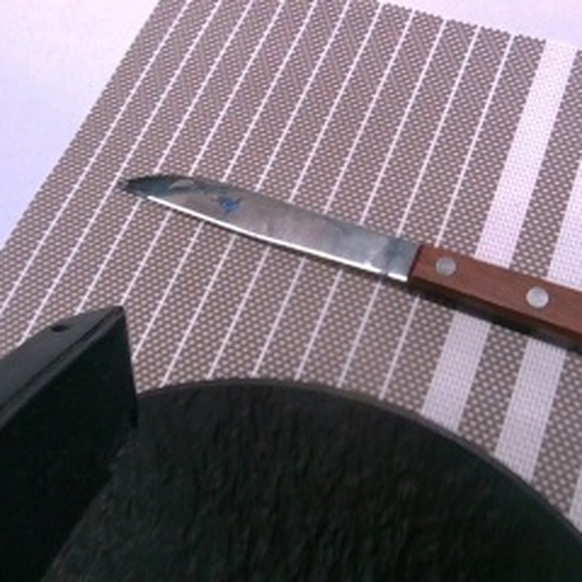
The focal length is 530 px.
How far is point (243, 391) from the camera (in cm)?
13.3
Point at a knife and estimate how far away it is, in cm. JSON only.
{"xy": [534, 304], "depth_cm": 14.7}
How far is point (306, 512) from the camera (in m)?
0.130
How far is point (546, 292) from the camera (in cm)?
14.8
